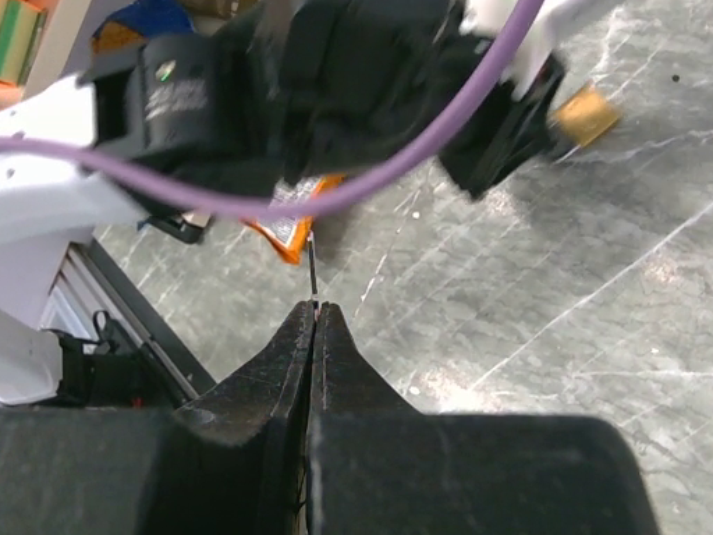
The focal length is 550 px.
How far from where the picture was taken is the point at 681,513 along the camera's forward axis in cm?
31.9

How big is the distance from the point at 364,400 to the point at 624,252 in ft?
1.072

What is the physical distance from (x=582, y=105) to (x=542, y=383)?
194 mm

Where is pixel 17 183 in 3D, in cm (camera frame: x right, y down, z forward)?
(-15.4, -3.8, 24.1)

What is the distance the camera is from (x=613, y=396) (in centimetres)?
35.0

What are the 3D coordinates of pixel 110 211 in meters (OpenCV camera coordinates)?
(-0.120, -0.027, 0.262)

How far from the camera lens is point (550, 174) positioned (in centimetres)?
39.7

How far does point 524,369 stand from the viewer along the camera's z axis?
387 mm

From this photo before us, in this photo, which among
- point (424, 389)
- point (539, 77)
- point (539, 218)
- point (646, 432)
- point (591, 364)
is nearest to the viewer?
point (539, 77)

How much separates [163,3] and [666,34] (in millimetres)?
567

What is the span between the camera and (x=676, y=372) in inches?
13.04

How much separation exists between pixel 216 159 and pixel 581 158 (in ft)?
0.867

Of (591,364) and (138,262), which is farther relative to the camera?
(138,262)

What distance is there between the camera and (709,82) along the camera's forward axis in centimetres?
34.4

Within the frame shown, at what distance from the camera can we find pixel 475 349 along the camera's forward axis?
411 mm

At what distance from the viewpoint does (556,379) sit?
37.2 cm

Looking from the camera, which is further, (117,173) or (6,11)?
(6,11)

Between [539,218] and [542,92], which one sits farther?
[539,218]

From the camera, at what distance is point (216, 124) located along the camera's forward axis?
0.236 meters

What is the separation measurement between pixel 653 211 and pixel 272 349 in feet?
1.062

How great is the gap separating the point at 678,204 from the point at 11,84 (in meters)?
0.516

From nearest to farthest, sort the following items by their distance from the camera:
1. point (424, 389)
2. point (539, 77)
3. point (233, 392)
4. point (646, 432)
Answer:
point (233, 392) → point (539, 77) → point (646, 432) → point (424, 389)

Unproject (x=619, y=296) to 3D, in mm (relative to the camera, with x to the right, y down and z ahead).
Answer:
(168, 18, 357)
